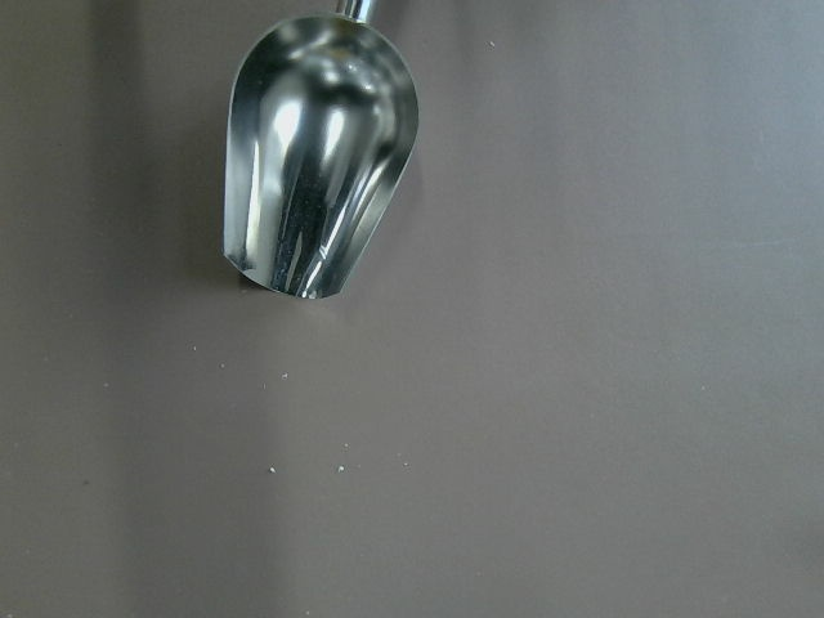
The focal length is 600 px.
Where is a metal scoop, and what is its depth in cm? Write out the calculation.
Position in the image: (321, 155)
Edges: (227, 143), (410, 153)
Size in pixels = √((410 - 227)² + (153 - 143)²) = 183 px
Physical size ≈ 9.4 cm
Distance = focal length · physical size / size in pixels = 600 · 9.4 / 183 = 30.8 cm
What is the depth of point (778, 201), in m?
0.358
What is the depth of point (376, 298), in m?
0.347
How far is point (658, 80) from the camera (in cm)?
35.3
